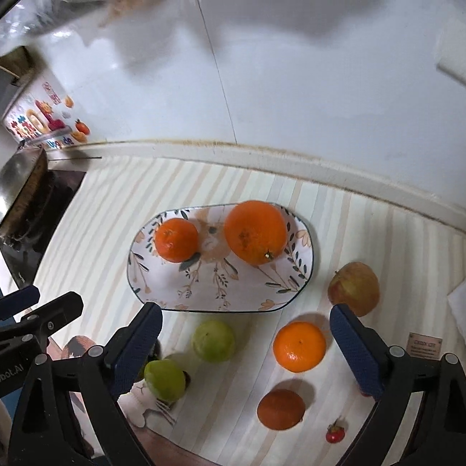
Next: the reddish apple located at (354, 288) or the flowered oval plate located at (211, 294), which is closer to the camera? reddish apple
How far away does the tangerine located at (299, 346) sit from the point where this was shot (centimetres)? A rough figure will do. 22
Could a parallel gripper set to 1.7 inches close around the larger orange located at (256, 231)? No
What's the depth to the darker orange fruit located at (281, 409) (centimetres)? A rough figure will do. 19
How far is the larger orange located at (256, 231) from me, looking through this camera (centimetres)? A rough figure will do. 25
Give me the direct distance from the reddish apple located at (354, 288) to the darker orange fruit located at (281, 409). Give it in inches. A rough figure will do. 6
